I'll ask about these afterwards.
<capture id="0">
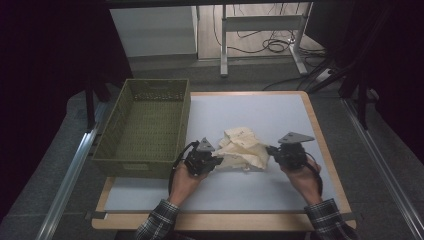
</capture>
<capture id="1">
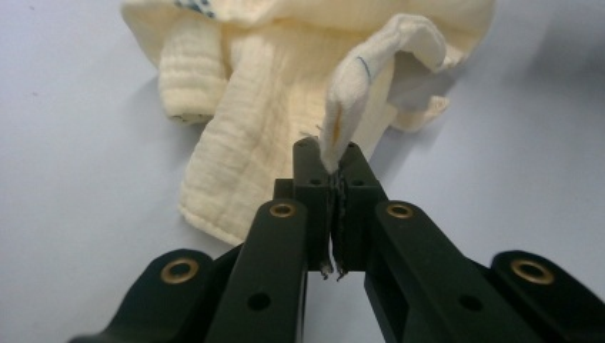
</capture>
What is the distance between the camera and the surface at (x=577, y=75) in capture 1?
Somewhere near 8.7 inches.

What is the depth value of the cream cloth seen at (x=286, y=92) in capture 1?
About 6.5 inches from the camera.

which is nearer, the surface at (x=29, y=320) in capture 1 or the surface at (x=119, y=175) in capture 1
Should be the surface at (x=29, y=320) in capture 1.

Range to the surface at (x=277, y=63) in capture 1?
About 6.2 inches from the camera.

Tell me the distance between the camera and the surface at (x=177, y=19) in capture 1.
Maybe 5.6 inches.

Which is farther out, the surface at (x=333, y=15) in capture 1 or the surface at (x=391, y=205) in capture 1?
I'd go with the surface at (x=333, y=15) in capture 1.

